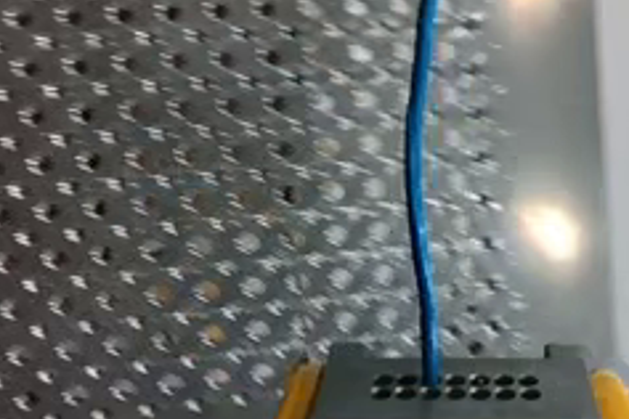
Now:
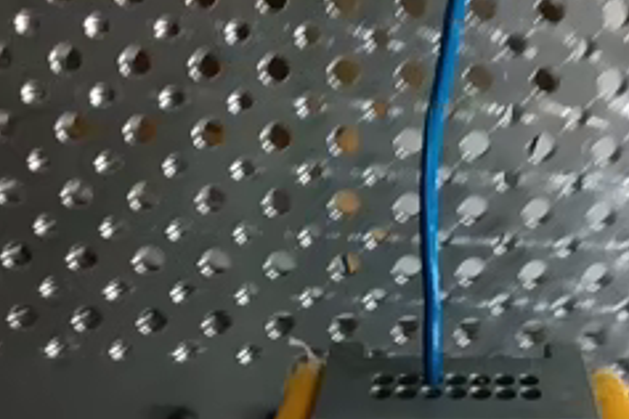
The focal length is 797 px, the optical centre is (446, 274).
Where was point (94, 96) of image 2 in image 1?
out of view
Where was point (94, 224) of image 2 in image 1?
out of view
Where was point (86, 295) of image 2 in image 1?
out of view
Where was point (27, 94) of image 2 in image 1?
out of view
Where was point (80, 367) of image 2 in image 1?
out of view
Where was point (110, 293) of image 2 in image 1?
out of view
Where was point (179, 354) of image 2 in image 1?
out of view
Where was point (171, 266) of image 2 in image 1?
out of view
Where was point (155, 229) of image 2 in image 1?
out of view
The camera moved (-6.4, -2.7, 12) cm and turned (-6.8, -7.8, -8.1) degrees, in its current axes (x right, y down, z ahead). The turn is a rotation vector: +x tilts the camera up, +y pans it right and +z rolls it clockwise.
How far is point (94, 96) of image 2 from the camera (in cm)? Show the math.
In image 1: out of view, so can't triangulate
Estimated depth ≈ 23.6 cm
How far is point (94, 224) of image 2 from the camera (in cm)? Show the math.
In image 1: out of view, so can't triangulate
Estimated depth ≈ 24.4 cm
